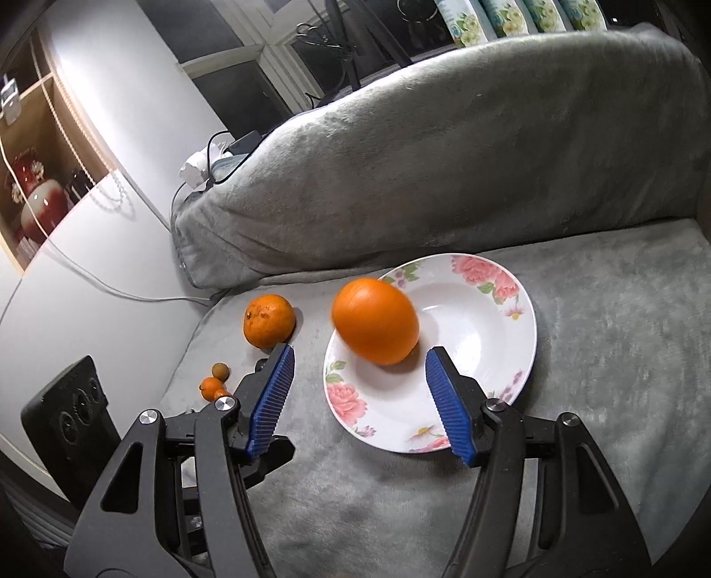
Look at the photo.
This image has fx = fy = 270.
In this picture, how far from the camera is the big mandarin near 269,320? 31.3 centimeters
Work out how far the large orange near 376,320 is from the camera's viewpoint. 19.7 centimeters
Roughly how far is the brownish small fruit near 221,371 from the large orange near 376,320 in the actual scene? 27.6 centimeters
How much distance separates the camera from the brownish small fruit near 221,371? 34.4 centimeters
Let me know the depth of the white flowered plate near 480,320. 20.8 centimeters
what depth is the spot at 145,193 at 42.5 centimeters
